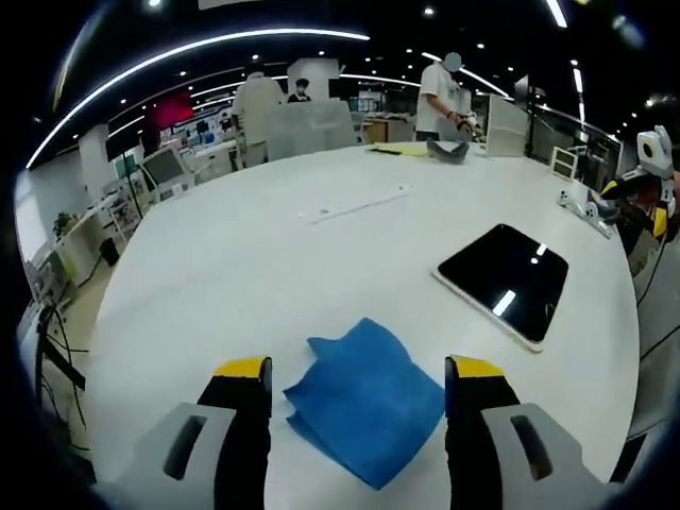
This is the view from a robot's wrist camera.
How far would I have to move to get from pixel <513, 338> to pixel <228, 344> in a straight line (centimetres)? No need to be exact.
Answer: 29 centimetres
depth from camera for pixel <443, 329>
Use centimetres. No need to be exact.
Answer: 20 centimetres
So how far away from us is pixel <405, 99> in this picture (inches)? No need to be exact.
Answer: 199 inches
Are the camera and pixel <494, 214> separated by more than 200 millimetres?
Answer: Yes
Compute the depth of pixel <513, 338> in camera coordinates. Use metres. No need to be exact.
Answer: 0.18 metres
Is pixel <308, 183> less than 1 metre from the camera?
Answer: Yes
